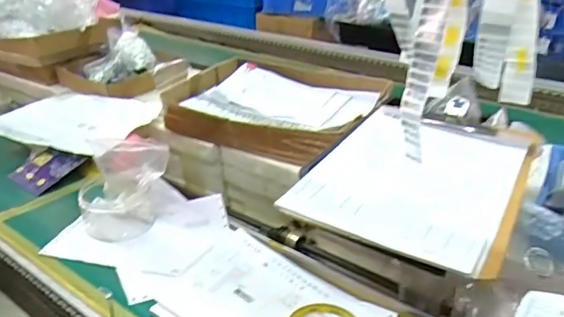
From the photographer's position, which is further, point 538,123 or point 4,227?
point 538,123

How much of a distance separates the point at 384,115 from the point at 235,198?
0.335 meters

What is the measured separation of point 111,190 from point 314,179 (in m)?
0.308

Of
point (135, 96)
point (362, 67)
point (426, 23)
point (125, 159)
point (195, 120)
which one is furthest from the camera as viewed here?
point (362, 67)

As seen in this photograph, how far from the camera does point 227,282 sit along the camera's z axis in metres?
0.559

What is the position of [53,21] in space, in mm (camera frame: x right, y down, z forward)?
(-538, -322, 1132)

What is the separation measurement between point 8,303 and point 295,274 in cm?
44.9

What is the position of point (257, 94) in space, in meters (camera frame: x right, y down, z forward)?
(-0.047, -0.121, 0.908)

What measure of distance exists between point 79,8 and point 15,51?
184 millimetres

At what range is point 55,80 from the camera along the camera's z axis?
1086 mm

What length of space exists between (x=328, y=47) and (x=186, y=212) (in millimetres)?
942

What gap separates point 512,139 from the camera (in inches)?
24.52

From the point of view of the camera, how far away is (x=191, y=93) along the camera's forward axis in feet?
2.959

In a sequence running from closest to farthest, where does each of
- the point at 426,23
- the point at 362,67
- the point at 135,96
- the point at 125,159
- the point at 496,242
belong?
the point at 496,242, the point at 426,23, the point at 125,159, the point at 135,96, the point at 362,67

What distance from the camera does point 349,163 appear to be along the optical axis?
0.579 meters

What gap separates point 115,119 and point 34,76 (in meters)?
0.291

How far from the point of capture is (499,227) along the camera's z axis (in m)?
0.479

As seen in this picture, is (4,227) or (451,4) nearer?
(451,4)

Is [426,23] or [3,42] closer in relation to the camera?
[426,23]

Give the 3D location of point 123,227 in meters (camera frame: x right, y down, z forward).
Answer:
(-0.226, 0.099, 0.687)

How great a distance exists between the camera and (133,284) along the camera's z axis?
0.567 metres

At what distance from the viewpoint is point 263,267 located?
0.576 meters

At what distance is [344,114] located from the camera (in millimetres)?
842
